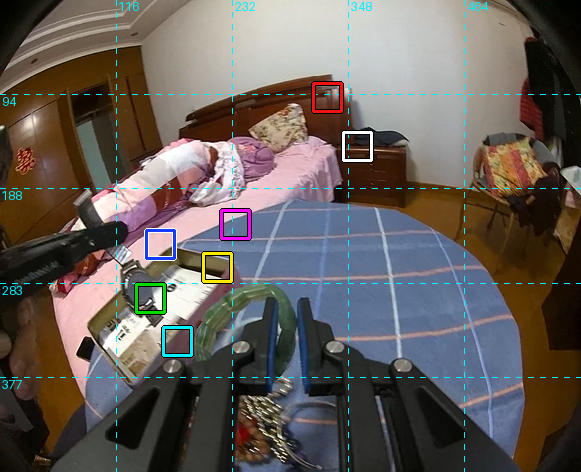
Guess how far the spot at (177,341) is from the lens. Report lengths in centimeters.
20.5
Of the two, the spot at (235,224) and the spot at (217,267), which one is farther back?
spot at (235,224)
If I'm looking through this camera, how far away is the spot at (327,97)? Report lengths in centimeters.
145.8
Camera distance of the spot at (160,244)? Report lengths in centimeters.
77.6
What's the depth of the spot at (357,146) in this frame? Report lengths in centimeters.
148.8
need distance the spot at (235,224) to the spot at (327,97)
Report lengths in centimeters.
160.2
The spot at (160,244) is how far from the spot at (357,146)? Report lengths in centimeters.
146.5
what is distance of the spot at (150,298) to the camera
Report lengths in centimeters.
17.5
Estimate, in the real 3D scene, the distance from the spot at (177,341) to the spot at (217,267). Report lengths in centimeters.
12.4
